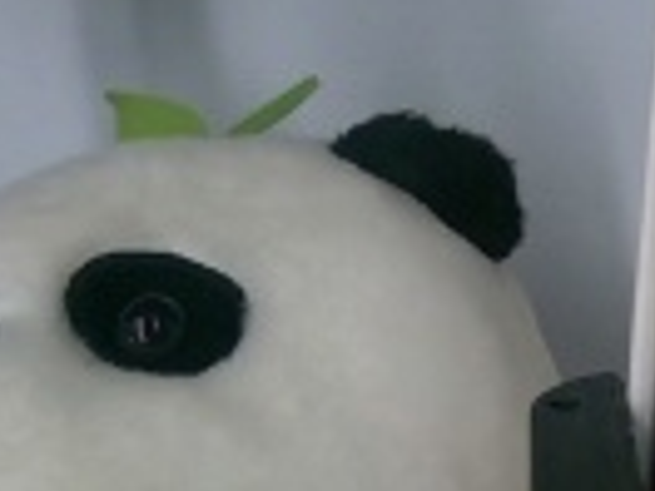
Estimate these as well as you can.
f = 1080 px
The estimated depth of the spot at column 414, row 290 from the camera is 0.173 m.
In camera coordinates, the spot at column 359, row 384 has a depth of 0.163 m.
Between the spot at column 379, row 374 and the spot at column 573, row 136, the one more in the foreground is the spot at column 379, row 374.
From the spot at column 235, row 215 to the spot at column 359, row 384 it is 0.036 m.
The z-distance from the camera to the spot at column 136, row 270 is 0.174 m.
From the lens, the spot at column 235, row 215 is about 0.181 m away.
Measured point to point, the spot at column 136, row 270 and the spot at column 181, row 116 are 0.091 m apart.
